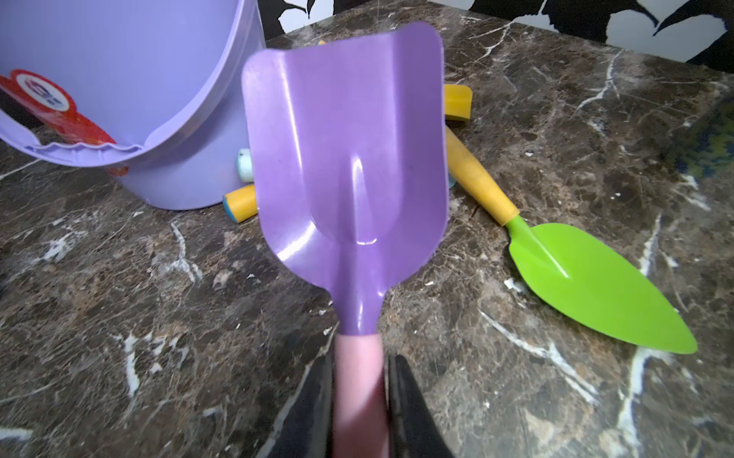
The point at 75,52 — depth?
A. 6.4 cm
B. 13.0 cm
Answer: B.
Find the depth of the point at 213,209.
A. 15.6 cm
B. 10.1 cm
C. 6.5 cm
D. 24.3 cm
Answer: D.
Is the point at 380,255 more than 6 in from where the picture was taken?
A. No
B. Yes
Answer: A.
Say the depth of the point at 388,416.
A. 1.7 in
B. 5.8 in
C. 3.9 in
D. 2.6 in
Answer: D.
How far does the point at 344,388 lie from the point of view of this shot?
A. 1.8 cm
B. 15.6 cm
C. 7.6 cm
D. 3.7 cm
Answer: C.
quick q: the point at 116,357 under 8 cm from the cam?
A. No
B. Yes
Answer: A.
